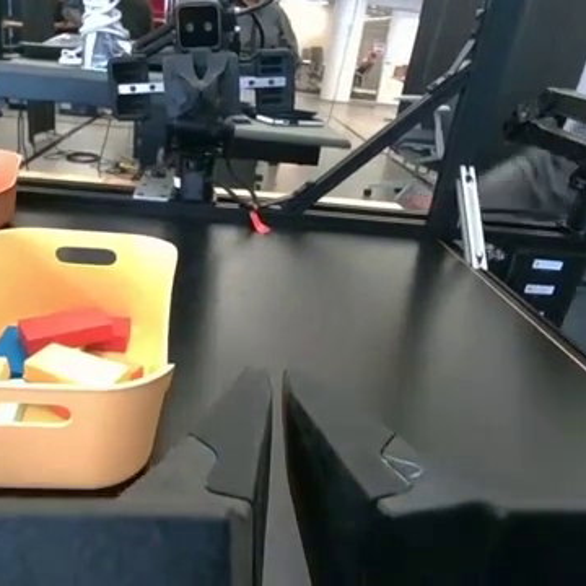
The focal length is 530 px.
* **fingertips → the yellow bin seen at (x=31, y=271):** 333 mm
* **end effector tip to the yellow block seen at (x=59, y=365) distance:** 248 mm
* **the red block seen at (x=78, y=327) depth along approach from the gripper tips:** 242 mm
* **the red block seen at (x=78, y=327) horizontal side vs hand:** left
